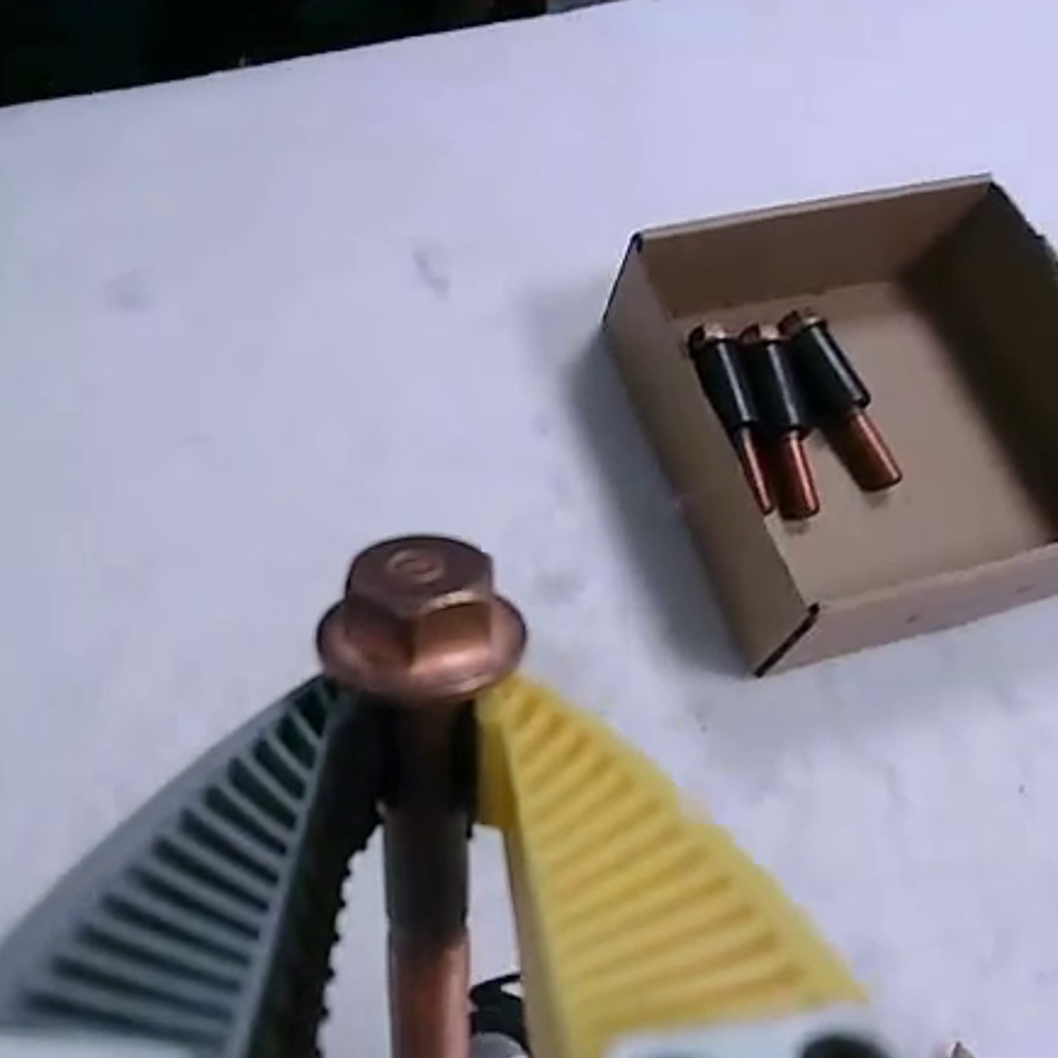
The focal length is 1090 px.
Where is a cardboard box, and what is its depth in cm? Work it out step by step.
Location: (1047, 482)
Edges: (814, 201), (988, 611)
Apparent size = √((988 − 814)² + (611 − 201)²) = 445 px
Real size ≈ 15.3 cm
Depth = focal length × real size ÷ apparent size = 1090 × 15.3 ÷ 445 = 37.5 cm
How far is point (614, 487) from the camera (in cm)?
38.5
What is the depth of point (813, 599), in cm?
37.2
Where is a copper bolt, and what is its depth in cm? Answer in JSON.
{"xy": [419, 636], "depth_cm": 11.4}
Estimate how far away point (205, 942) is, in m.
0.087
